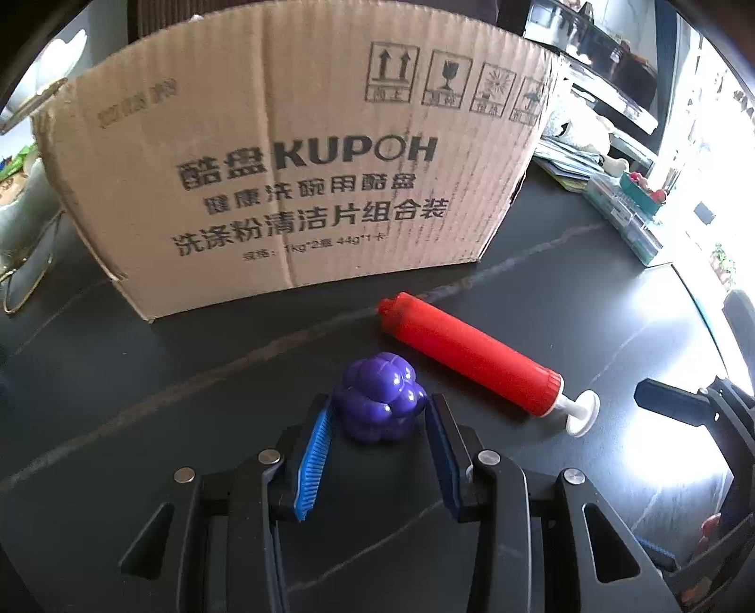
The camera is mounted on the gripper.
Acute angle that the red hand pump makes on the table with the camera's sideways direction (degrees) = 28
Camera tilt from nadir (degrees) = 35
